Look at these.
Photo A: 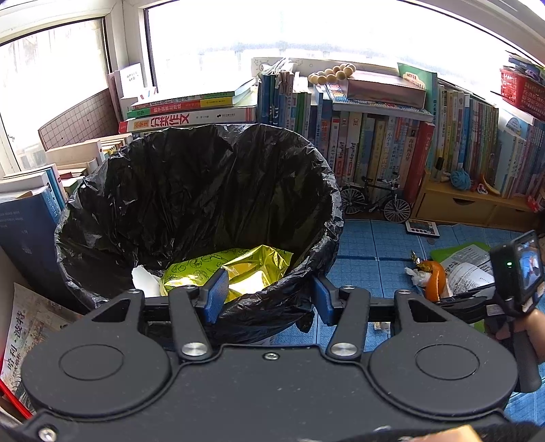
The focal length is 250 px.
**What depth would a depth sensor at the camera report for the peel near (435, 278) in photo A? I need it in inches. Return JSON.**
{"value_in": 14.0}

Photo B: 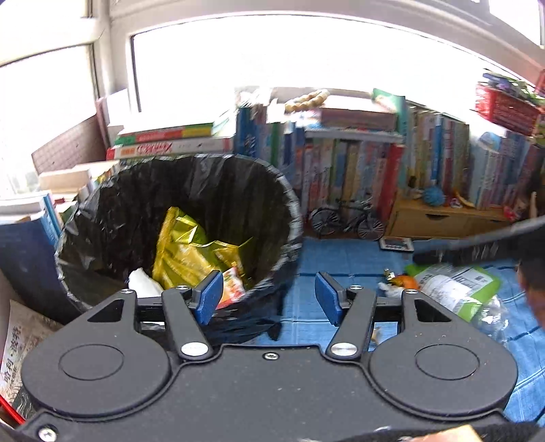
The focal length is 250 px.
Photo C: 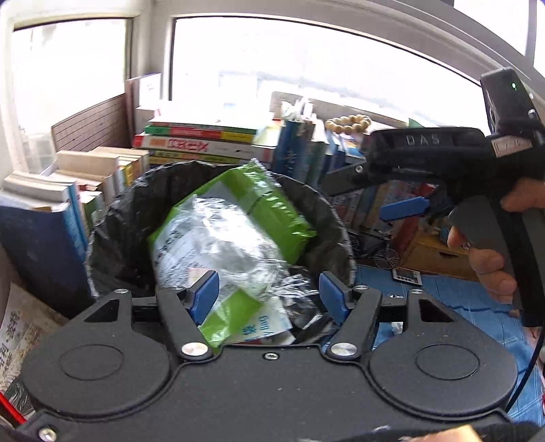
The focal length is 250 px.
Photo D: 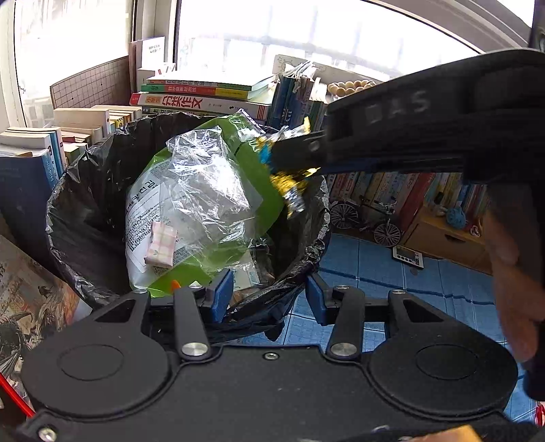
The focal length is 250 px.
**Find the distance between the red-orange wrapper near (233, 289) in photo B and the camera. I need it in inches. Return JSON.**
{"value_in": 11.4}

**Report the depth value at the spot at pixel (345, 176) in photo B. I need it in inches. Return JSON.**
{"value_in": 20.7}

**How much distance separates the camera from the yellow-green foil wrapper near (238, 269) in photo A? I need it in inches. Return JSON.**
{"value_in": 10.7}

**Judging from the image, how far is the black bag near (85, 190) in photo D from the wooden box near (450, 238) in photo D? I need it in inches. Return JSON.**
{"value_in": 26.6}

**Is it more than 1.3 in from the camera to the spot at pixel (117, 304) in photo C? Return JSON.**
{"value": true}

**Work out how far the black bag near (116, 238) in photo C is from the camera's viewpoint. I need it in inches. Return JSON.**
{"value_in": 9.7}

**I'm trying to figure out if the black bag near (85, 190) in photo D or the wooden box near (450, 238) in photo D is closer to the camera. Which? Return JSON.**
{"value": "black bag"}

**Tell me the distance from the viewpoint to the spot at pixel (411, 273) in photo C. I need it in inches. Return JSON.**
{"value_in": 21.6}

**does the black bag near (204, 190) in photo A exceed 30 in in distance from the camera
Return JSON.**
{"value": false}

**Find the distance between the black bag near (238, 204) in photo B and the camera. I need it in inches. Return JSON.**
{"value_in": 13.9}

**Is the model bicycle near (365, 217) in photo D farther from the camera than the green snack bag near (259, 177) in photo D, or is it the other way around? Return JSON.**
{"value": "model bicycle"}

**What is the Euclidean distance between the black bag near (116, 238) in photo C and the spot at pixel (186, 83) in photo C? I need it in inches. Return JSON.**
{"value_in": 24.3}

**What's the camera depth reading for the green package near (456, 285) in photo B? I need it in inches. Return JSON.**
{"value_in": 14.0}

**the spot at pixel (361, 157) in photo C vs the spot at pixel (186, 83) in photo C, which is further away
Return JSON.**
{"value": "spot at pixel (186, 83) in photo C"}

